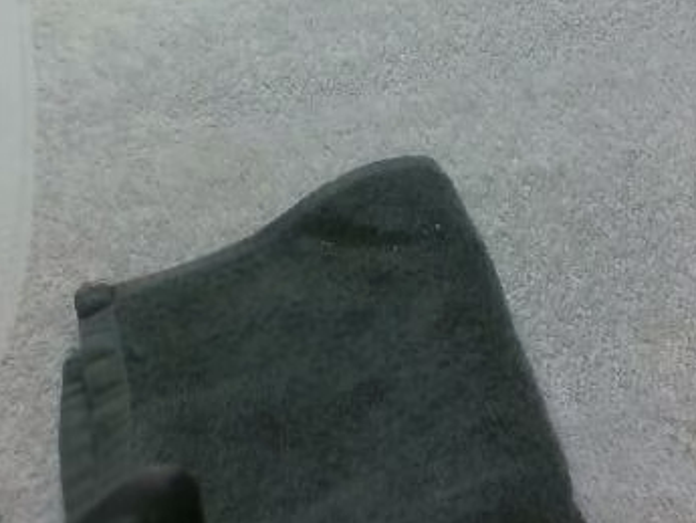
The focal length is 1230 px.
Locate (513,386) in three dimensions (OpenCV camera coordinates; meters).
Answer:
(0.038, 0.029, 0.283)

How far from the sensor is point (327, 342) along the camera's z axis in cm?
30.2

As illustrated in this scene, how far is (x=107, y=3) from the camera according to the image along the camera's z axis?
43.4 centimetres

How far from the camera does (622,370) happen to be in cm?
29.1

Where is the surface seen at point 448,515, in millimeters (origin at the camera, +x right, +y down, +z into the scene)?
(22, 54, 264)

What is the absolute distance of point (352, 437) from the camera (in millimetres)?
284

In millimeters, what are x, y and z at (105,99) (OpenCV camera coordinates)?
(-76, -51, 401)

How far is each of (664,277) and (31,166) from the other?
0.197m

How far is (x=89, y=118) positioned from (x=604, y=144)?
16.3 cm

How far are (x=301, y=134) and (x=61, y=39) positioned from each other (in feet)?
0.350

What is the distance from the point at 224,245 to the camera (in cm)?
34.6

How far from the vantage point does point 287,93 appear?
383 millimetres

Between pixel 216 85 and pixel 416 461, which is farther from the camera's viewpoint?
pixel 216 85

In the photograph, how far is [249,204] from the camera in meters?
0.355

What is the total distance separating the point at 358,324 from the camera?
0.303 meters

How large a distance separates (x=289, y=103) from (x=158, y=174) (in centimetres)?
4.5

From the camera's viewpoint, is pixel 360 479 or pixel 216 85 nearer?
pixel 360 479

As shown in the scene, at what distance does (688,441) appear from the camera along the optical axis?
27.6cm

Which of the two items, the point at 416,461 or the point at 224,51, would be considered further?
the point at 224,51

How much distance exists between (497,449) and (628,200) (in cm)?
8.8

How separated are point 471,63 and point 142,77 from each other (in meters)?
0.107
